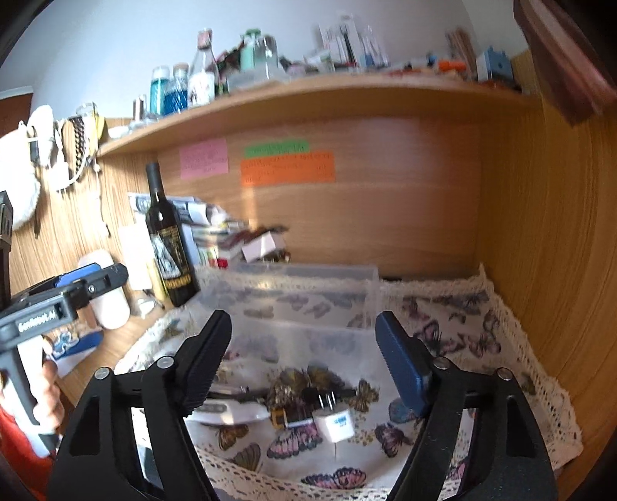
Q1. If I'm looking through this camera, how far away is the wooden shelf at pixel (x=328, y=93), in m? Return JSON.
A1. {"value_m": 0.232}

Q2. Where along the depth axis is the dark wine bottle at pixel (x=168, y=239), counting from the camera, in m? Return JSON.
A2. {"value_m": 0.381}

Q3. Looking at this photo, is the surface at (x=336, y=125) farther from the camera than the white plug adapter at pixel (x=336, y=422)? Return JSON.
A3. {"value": true}

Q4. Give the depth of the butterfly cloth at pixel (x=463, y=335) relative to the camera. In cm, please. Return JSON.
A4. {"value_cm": 28.2}

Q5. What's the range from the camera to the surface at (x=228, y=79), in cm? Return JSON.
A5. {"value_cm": 21.5}

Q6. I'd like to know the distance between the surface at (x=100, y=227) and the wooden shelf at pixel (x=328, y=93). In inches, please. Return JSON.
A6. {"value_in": 19.9}

